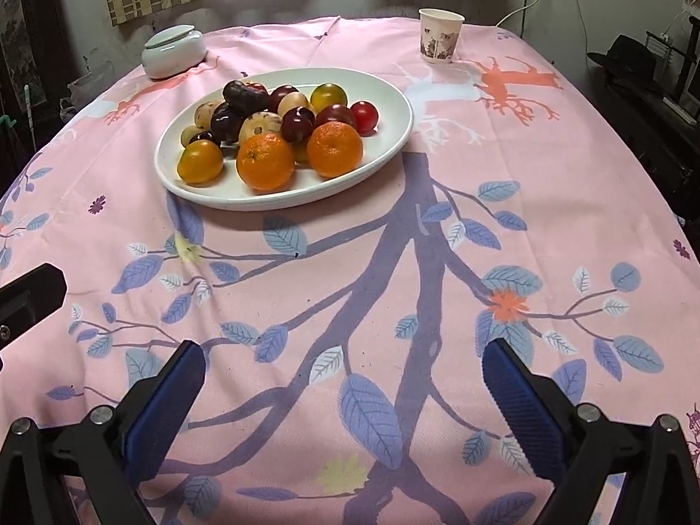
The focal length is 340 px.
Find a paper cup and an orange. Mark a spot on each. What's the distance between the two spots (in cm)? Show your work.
Paper cup: at (439, 25), depth ≈ 40.8 cm
Orange: at (333, 146), depth ≈ 25.0 cm
Gap in the image plane ≈ 29.5 cm
Depth gap = 40.8 − 25.0 = 15.8 cm
Total distance = √(gap in the image plane² + depth gap²) = √(29.5² + 15.8²) = 33.5 cm
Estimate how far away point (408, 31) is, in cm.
57.1
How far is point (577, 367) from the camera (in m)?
0.16
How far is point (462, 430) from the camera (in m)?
0.15
